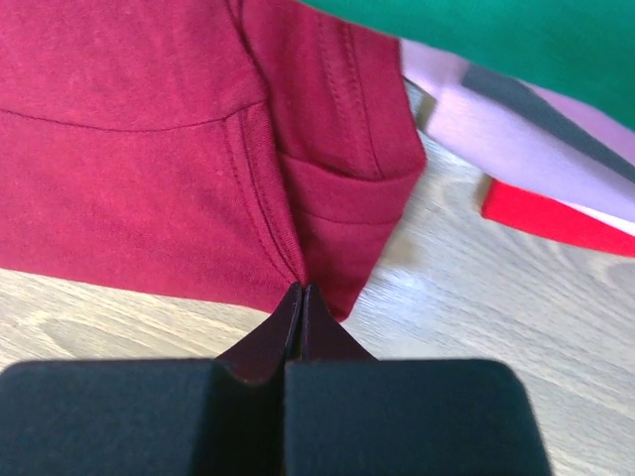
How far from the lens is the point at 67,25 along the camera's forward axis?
13.5cm

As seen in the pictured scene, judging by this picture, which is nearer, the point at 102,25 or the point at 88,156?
the point at 102,25

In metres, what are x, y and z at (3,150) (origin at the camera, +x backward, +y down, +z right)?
(-0.159, -0.037, -0.131)

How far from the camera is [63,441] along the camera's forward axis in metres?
0.030

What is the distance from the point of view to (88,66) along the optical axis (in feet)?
0.459

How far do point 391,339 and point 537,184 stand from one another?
9.0 cm

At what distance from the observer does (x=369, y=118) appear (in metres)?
0.135

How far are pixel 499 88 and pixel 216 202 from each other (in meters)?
0.105

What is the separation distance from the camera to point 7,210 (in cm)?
16.8

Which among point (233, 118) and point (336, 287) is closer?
point (233, 118)

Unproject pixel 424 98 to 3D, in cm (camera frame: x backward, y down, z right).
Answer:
(-13.6, -4.9, 3.6)

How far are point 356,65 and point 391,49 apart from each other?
12 millimetres

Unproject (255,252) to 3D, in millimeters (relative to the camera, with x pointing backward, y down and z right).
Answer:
(-158, 5, -26)

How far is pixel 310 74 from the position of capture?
13.4cm

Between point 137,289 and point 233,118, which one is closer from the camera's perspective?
point 233,118

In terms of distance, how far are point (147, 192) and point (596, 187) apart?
156 millimetres

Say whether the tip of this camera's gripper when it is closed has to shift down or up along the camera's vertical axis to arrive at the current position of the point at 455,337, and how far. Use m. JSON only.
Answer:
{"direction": "down", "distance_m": 0.023}

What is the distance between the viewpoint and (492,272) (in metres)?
0.157

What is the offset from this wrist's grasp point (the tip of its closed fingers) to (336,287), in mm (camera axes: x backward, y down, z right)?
(-13, 0, 13)

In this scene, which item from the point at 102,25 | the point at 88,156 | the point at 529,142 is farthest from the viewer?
the point at 88,156

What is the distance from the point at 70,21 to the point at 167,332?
134 mm

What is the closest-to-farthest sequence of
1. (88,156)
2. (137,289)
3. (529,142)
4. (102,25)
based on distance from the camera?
(529,142) < (102,25) < (88,156) < (137,289)

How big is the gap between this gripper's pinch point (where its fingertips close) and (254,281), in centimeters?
2.6

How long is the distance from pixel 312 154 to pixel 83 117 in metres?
0.089

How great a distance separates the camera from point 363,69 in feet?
0.427

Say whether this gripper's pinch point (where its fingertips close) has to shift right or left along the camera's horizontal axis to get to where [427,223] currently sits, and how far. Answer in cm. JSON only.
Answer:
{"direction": "right", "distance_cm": 4.8}

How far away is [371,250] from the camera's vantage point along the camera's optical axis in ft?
0.507
